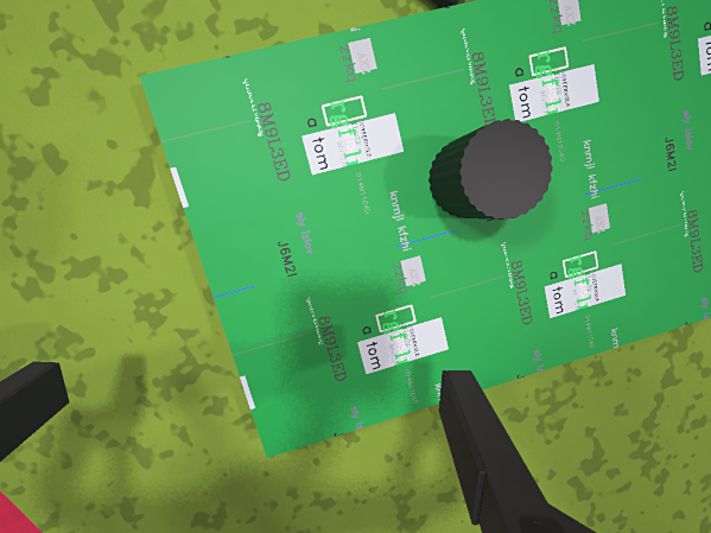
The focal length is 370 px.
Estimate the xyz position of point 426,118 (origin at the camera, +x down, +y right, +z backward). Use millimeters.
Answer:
(-57, 27, -142)

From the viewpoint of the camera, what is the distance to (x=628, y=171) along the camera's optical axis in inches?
6.14

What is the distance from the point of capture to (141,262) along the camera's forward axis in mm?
149

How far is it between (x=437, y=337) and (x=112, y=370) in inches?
5.36

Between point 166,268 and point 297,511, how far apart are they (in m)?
0.126

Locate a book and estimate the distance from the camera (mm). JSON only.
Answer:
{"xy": [420, 280], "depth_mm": 151}

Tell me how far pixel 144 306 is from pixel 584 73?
0.200m

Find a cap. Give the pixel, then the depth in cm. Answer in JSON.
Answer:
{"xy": [492, 172], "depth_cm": 11.7}

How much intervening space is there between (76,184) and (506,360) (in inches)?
7.40

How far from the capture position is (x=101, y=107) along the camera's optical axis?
139 mm

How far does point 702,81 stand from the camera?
0.155m

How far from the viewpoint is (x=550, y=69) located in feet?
0.477

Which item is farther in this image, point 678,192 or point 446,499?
point 446,499

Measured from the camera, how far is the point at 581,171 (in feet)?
0.503

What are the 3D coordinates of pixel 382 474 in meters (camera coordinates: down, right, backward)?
(0.099, 0.013, -0.177)

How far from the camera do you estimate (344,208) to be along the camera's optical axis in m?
0.142

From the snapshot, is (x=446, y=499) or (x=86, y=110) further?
(x=446, y=499)

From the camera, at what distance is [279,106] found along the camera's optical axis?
0.439 feet

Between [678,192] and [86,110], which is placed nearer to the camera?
[86,110]
